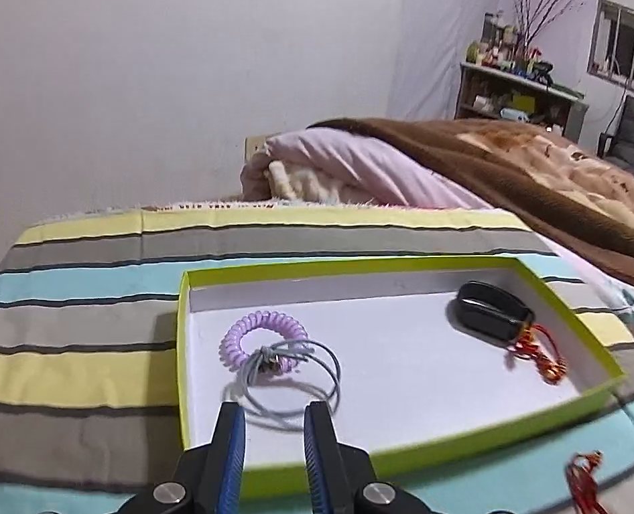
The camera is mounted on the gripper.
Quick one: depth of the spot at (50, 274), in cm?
Approx. 29.6 cm.
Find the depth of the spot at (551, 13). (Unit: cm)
Approx. 199.6 cm.
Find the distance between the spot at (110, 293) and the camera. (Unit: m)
Approx. 0.284 m.
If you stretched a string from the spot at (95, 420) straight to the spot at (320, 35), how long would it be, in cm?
Approx. 159.2 cm.
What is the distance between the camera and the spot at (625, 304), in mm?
Approx. 445 mm.
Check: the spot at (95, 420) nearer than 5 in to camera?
Nope.
